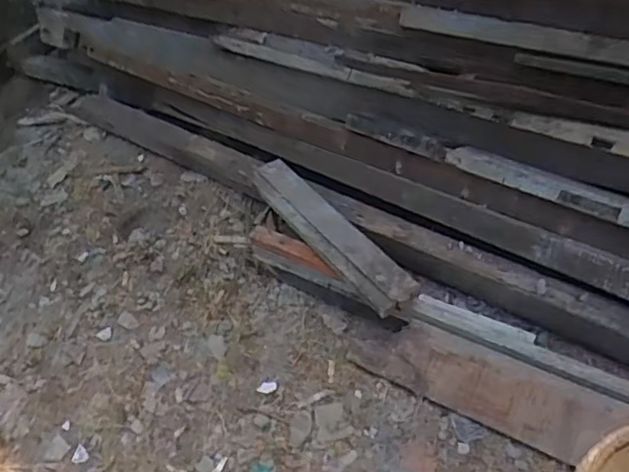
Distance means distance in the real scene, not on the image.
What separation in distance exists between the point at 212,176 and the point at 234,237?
0.293 m

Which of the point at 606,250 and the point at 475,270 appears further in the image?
the point at 475,270

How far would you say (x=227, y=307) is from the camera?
5.821ft

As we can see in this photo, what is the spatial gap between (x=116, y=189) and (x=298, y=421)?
1.184 metres

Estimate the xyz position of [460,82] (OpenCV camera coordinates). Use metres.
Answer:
(0.394, -0.414, 1.593)

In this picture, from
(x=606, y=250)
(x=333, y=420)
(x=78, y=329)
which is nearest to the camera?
(x=606, y=250)

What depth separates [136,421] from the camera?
158.0cm

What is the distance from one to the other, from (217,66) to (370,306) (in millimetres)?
1261

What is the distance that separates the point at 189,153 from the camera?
2166mm

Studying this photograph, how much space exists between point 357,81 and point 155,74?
2.672ft

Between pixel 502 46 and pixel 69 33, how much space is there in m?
1.761

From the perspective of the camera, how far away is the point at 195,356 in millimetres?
1709

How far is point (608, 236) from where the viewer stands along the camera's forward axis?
4.484 feet

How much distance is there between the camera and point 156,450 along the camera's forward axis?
59.53 inches

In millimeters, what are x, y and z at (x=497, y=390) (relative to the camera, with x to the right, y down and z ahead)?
(434, 367, 1402)

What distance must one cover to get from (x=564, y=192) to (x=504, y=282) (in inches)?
10.68

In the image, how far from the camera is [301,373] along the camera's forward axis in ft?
5.249

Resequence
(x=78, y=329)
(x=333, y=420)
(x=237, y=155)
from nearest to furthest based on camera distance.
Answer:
(x=333, y=420), (x=78, y=329), (x=237, y=155)

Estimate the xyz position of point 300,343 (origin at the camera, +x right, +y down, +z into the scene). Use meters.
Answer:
(-0.039, 0.299, 1.665)

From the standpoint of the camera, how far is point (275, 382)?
159.6 centimetres

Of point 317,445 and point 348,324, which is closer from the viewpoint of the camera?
point 317,445

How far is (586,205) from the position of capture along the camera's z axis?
4.558 ft
